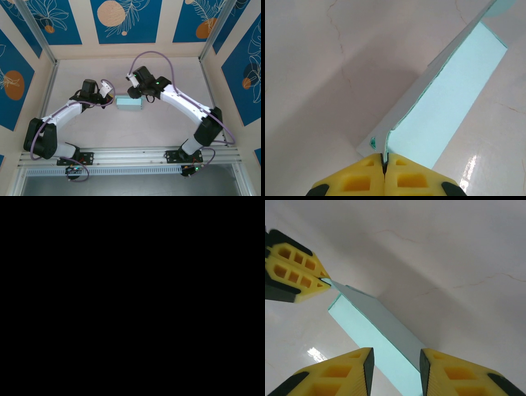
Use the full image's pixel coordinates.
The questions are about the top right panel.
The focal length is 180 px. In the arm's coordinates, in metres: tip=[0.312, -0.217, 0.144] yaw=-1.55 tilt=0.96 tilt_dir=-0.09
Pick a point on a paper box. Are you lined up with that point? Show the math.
Paper box: pixel (451, 92)
Going straight down, the gripper lands at: (368, 181)
Offset right in the picture: about 0.052 m
Offset up in the picture: about 0.052 m
Picture right, in the arm's axes = (cos(yaw), sin(yaw)) = (cos(-1.55), sin(-1.55)) = (0.021, -1.000)
Picture up, in the arm's axes = (-sin(yaw), cos(yaw)) = (1.000, 0.021)
Move = offset right * picture right + offset up * picture up = 0.052 * (0.021, -1.000) + 0.052 * (1.000, 0.021) = (0.053, -0.051) m
New position = tip + move = (0.312, -0.217) + (0.053, -0.051) = (0.365, -0.268) m
Length of the move = sqrt(0.053^2 + (-0.051)^2) = 0.074 m
Lined up (within 0.02 m)? 0.074 >= 0.02, so no
